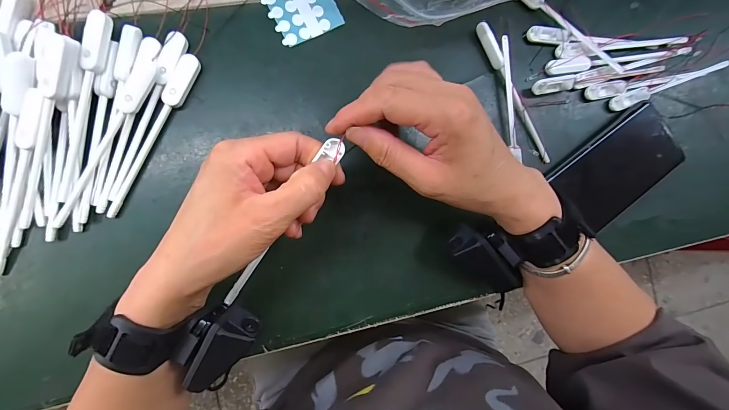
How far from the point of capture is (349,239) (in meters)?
0.295

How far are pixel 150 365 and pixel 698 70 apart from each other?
549 mm

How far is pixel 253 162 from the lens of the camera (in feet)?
0.645

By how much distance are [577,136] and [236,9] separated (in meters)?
0.341

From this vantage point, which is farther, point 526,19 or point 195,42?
point 526,19

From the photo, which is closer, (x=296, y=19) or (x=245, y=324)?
(x=245, y=324)

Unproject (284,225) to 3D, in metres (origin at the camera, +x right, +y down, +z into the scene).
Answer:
(-0.047, 0.012, 0.196)

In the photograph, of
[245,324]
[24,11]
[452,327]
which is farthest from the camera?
[452,327]

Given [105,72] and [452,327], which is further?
[452,327]

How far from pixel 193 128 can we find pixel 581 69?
36.7 centimetres

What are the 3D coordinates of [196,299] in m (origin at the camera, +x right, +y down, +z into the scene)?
(-0.108, 0.060, 0.211)

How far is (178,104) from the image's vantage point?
0.273 m

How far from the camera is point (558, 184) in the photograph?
31.4cm

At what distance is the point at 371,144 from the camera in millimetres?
213

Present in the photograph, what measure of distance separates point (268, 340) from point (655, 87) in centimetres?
44.6

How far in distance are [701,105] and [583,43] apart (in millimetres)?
152

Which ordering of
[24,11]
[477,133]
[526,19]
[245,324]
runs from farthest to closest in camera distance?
1. [526,19]
2. [24,11]
3. [245,324]
4. [477,133]

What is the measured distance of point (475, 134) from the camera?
19.7 cm

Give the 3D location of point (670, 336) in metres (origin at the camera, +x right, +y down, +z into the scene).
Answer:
(0.245, 0.105, 0.264)

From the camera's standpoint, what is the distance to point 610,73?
1.066 feet

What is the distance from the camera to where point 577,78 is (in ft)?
1.038

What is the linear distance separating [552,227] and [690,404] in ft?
0.453

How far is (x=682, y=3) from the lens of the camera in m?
0.346
